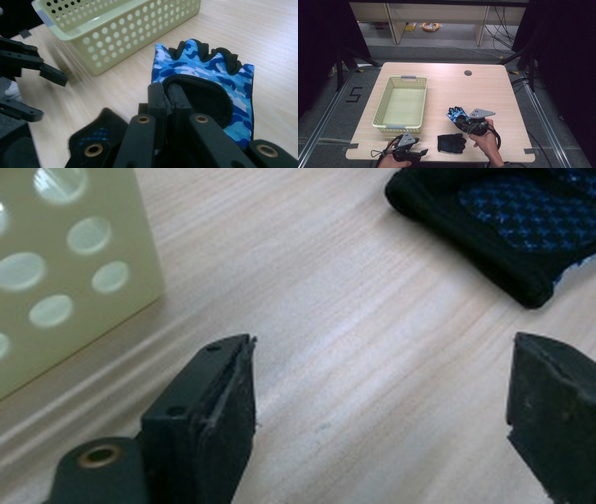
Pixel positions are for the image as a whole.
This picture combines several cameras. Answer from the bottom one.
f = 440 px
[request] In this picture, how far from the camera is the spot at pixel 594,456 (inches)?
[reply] It's 2.5 in away.
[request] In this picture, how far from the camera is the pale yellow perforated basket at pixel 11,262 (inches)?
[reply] It's 3.5 in away.
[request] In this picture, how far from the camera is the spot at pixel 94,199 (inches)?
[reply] It's 3.6 in away.
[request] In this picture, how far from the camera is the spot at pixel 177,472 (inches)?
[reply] It's 2.6 in away.
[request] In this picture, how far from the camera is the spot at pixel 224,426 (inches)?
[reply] It's 2.9 in away.
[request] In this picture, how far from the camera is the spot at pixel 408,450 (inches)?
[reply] It's 4.6 in away.
